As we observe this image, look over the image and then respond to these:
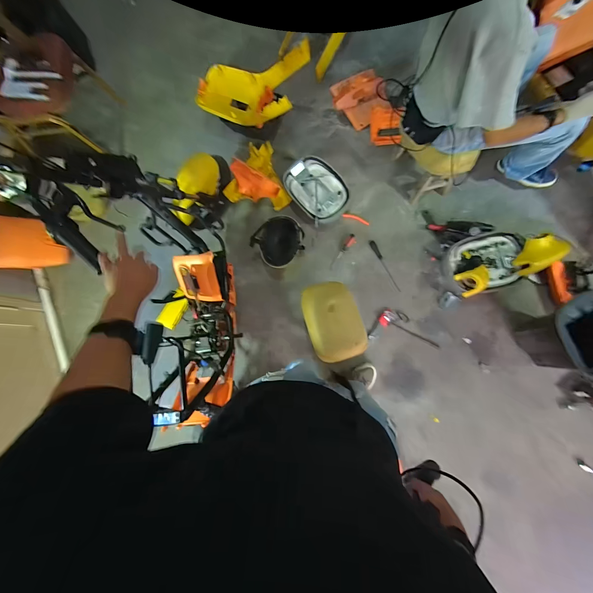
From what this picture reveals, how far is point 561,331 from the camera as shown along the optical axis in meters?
1.023

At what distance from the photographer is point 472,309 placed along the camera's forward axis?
4.335ft

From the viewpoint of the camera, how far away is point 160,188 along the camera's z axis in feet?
3.392

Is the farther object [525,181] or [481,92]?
[525,181]

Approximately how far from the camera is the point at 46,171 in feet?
2.140

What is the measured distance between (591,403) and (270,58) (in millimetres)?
2621

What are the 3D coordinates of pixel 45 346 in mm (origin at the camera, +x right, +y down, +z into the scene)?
(-1301, 259, 1419)

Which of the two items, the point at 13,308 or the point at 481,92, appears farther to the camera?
the point at 13,308

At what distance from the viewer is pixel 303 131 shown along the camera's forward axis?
1648 millimetres

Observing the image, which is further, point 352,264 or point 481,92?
point 352,264

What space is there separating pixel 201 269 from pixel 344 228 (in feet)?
2.601

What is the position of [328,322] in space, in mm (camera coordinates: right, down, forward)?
(133, 107, 1142)

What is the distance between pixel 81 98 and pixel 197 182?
99.9cm

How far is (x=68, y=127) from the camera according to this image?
57.20 inches

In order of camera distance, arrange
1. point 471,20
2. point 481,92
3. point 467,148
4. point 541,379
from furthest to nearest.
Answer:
1. point 541,379
2. point 467,148
3. point 481,92
4. point 471,20

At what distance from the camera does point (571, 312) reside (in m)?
1.008

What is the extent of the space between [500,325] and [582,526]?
3.218 ft

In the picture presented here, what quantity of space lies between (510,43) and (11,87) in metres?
1.956

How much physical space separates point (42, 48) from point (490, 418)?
2.807 meters

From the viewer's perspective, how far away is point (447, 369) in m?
1.331

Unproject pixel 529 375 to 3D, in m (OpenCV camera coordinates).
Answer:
(1.100, 0.374, 1.293)

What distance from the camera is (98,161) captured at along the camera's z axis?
2.505 feet

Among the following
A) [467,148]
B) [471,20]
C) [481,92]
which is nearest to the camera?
[471,20]
